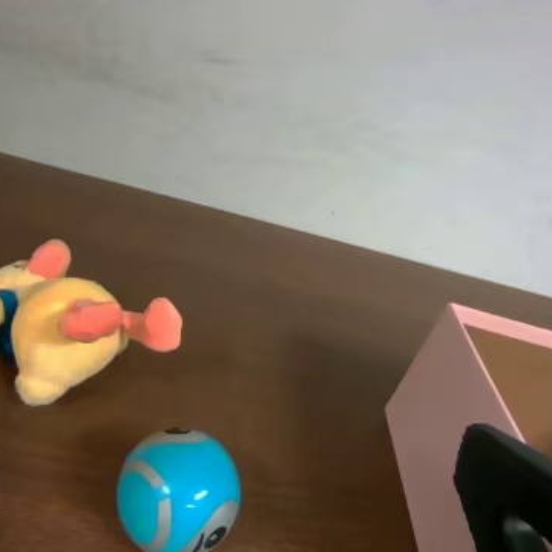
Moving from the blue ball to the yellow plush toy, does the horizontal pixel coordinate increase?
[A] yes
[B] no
[B]
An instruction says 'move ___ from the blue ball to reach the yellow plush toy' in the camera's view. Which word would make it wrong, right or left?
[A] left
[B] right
[B]
